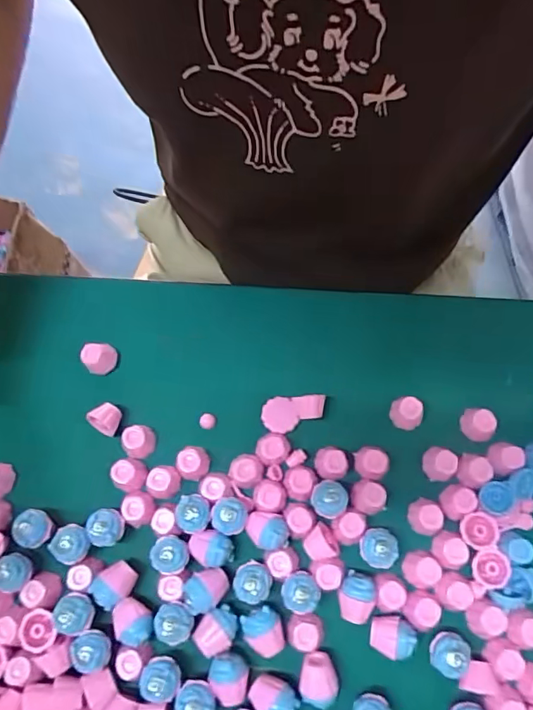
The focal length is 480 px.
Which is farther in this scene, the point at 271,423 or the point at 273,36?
the point at 271,423

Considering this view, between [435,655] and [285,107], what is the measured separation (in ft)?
0.945

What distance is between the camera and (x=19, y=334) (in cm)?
32.3

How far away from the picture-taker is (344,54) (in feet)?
0.690

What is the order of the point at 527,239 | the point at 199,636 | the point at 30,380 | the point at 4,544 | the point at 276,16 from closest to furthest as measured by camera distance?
the point at 276,16 < the point at 199,636 < the point at 4,544 < the point at 30,380 < the point at 527,239

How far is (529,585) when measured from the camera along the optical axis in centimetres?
25.1

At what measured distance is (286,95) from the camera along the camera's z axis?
234 millimetres

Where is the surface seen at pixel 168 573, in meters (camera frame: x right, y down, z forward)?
(-0.054, 0.123, 0.260)

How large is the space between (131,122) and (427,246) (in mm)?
1092

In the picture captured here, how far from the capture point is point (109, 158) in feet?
3.975

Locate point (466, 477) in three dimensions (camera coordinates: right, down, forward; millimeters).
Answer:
(117, 73, 274)

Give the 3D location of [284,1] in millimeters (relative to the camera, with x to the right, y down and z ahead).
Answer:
(7, -138, 194)

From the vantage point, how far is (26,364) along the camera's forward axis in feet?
1.062

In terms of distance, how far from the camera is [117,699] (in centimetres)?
24.2

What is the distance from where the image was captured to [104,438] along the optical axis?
0.357m

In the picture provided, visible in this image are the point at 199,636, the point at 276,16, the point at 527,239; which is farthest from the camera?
the point at 527,239

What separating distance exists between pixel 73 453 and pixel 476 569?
27.1cm

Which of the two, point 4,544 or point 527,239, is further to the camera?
point 527,239

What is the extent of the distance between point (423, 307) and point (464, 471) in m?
0.150

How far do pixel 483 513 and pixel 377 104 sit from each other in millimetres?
223

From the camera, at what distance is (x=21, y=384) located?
1.047 ft

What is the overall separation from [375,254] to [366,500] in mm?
205

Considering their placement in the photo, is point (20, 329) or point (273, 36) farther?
point (20, 329)
